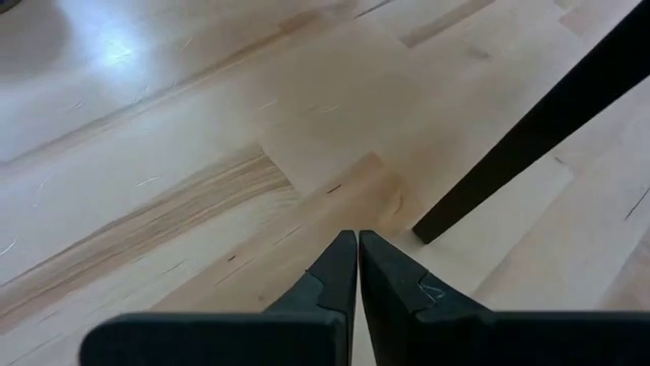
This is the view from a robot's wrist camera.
Prompt: Find the depth of pixel (451, 16).
Response: roughly 24.6cm

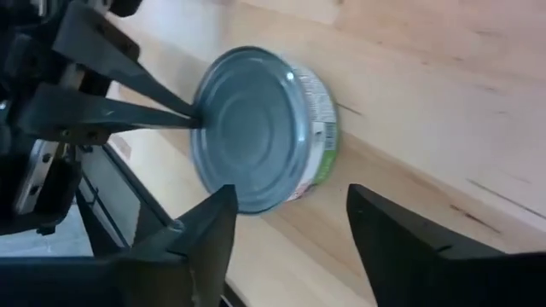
Prompt: Find the depth of pixel (537, 173).
Response: roughly 9.7cm

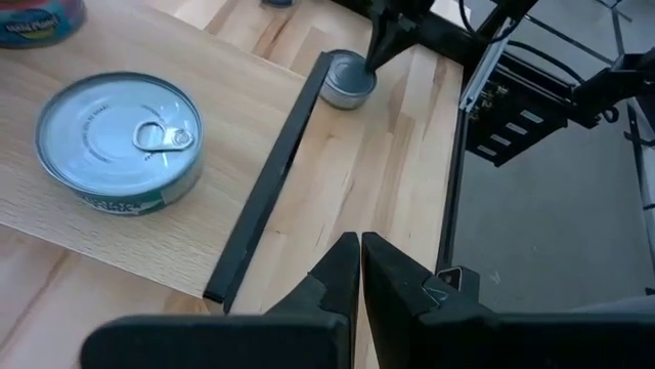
Prompt: Find the depth of pixel (607, 167).
Response: roughly 192.2cm

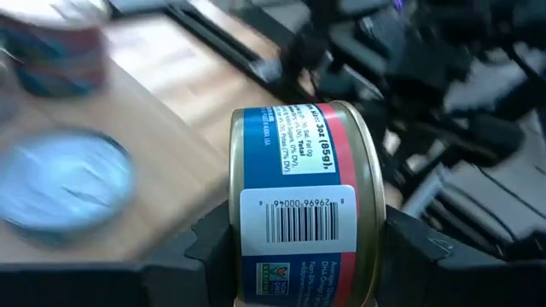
Prompt: Find the depth of pixel (108, 61).
Response: roughly 30.7cm

